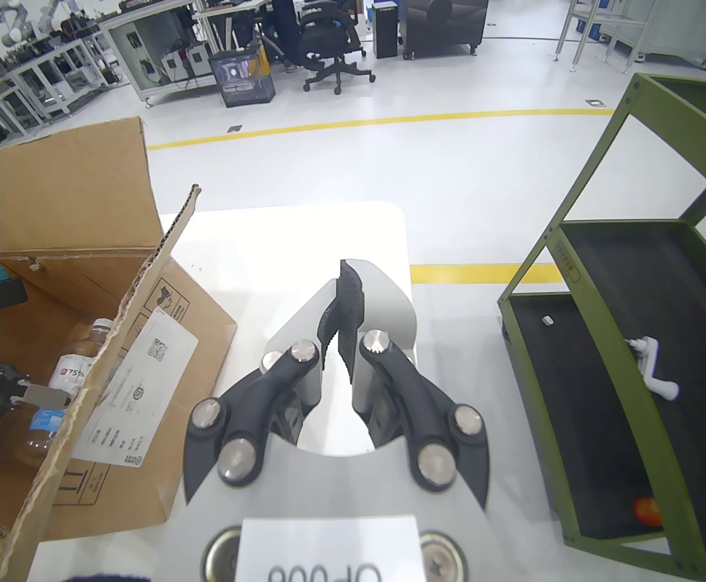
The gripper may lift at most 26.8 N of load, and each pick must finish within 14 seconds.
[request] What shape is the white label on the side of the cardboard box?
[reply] Rectangular
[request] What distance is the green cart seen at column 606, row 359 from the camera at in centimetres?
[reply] Approximately 46 cm
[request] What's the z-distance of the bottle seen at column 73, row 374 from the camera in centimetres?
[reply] Approximately 31 cm
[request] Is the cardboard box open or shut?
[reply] Open, with its flaps up
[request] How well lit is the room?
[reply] The room is brightly and fairly evenly lit.
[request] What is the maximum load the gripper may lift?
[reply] 26.8 N
